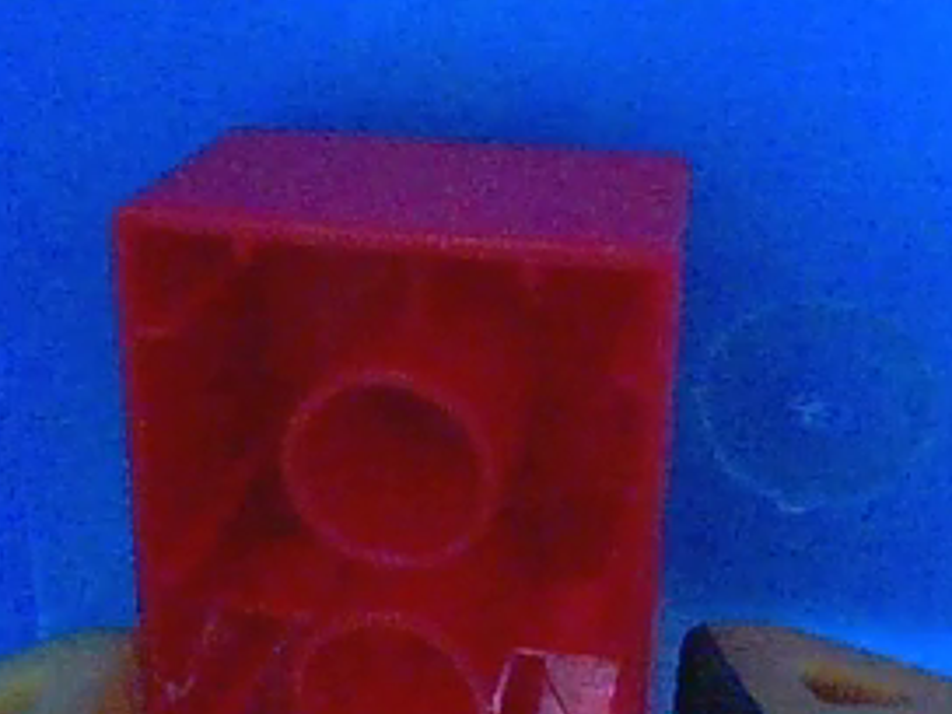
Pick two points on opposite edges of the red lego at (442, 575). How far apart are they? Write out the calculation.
Actual size ~ 2.9 cm
Opposite edges: (141, 575), (656, 575)
Size in pixels = 656 - 141 = 515 px
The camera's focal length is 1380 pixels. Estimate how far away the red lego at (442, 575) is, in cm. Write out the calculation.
Depth = focal length * actual size / size in pixels = 1380 * 2.9 / 515 = 7.8 cm
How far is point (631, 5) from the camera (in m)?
0.09
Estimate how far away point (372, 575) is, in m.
0.08
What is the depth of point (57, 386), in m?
0.11
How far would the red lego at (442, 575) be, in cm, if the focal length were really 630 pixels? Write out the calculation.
Depth = focal length * actual size / size in pixels = 630 * 2.9 / 515 = 3.5 cm
